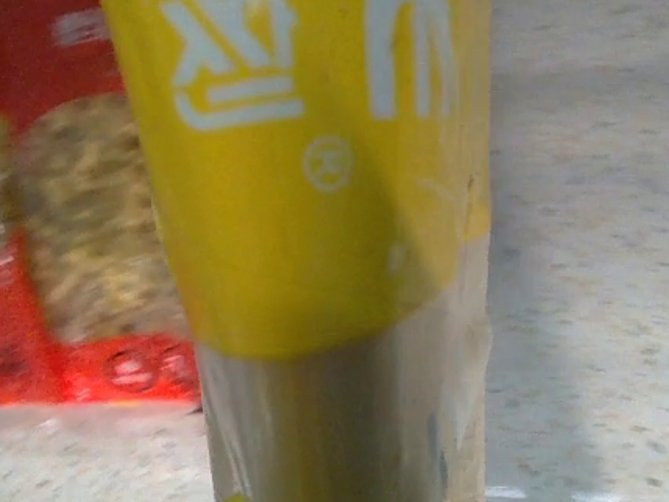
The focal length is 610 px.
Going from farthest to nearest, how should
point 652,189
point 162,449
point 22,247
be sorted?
point 162,449 > point 22,247 > point 652,189

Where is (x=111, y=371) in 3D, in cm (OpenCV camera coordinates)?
(-10.0, 5.4, 27.0)

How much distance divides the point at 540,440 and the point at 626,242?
9.2 centimetres

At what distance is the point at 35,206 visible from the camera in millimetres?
275

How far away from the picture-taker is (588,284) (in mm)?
257

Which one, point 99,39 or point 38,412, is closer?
point 99,39

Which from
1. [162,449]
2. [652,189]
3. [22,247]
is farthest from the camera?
[162,449]

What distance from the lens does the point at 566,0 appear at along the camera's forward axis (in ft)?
0.851

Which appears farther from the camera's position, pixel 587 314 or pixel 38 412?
pixel 38 412

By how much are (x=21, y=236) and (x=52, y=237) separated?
0.62 inches

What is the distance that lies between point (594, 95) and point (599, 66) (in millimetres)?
12

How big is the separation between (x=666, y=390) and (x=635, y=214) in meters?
0.075

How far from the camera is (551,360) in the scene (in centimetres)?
26.0

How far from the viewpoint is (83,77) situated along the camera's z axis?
256mm

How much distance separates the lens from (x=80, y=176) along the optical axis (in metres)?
0.265

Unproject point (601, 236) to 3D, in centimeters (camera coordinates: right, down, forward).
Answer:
(11.2, -0.6, 25.6)

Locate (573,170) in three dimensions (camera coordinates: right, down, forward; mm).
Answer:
(100, -33, 259)

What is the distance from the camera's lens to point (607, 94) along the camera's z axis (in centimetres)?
25.6

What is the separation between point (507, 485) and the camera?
0.264 metres

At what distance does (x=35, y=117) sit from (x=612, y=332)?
10.31 inches

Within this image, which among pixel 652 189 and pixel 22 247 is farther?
pixel 22 247

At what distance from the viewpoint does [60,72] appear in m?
0.259
